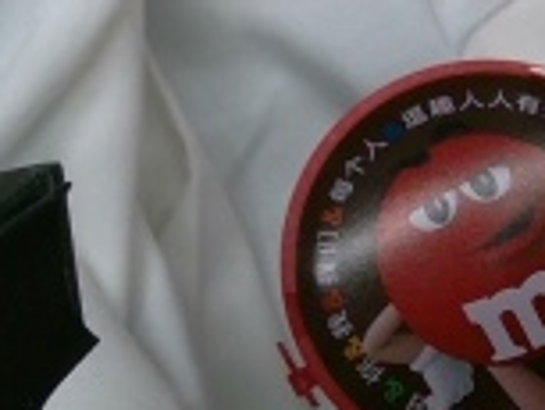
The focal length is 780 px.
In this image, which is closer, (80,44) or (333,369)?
(333,369)

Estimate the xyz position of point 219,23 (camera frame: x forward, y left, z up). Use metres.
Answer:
(0.208, 0.013, 0.048)

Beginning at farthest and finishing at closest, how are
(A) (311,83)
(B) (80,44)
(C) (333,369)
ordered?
1. (A) (311,83)
2. (B) (80,44)
3. (C) (333,369)

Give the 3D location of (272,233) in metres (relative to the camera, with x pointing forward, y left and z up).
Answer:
(0.199, -0.001, -0.007)

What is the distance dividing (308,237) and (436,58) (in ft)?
0.306

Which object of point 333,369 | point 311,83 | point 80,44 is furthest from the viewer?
point 311,83

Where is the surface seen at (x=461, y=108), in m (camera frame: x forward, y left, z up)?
(0.117, -0.029, 0.015)

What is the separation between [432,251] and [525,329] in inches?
0.69

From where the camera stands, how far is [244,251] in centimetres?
19.4

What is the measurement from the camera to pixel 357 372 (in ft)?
0.368

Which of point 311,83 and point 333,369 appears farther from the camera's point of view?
point 311,83

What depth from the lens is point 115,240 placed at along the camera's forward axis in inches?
6.46

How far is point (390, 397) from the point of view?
0.363 feet

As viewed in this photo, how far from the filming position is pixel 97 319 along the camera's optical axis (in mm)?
154

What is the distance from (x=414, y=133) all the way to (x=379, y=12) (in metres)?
0.090

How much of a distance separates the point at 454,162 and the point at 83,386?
0.080 meters

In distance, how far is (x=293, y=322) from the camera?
0.381ft

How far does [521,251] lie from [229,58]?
0.386 feet

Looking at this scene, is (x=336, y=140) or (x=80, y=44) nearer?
(x=336, y=140)

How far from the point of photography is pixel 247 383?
0.614 ft

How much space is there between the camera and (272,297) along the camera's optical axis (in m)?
0.194

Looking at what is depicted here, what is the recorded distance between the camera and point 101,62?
168 millimetres
